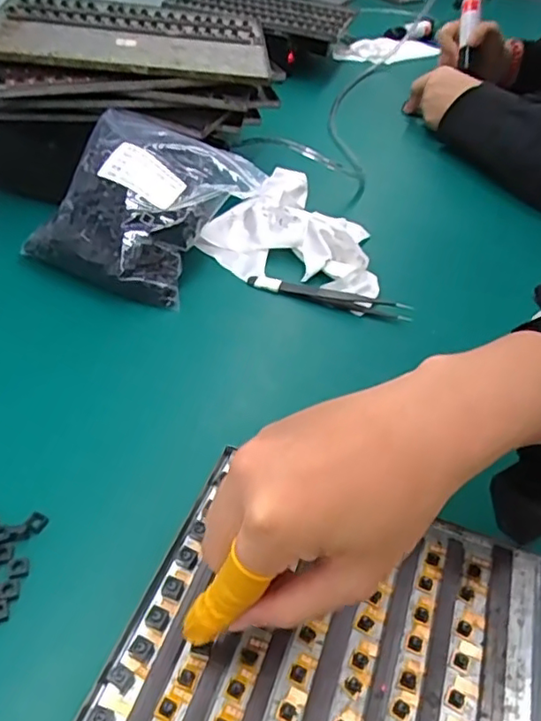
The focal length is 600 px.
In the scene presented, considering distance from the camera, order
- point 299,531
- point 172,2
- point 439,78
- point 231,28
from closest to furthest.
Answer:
point 299,531, point 231,28, point 439,78, point 172,2

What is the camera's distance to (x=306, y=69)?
2.853ft

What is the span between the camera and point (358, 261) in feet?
1.578

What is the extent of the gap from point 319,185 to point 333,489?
451 mm

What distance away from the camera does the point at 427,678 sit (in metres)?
0.267

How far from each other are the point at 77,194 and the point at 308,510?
332mm

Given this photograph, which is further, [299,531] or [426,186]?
[426,186]

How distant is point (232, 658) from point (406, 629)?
0.083m

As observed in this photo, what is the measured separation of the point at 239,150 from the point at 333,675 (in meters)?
0.505

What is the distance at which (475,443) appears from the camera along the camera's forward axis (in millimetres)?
232

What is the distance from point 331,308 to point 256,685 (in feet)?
0.902

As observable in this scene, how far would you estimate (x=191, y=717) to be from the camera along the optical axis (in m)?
0.250

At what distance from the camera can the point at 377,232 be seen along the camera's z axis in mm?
607

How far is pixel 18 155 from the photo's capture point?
51.3cm

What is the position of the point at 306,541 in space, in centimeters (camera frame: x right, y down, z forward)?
(1.3, 6.4, 21.2)

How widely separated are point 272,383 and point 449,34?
628mm

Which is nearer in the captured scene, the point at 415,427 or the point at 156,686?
the point at 415,427

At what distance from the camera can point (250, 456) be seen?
0.229 metres

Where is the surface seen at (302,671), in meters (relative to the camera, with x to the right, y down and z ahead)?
(0.014, 0.137, 0.266)

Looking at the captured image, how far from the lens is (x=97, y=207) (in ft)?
1.429

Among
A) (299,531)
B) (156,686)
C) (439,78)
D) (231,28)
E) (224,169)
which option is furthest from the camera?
(439,78)

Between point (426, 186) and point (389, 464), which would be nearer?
point (389, 464)

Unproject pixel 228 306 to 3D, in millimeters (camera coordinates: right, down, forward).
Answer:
(-32, -41, 450)
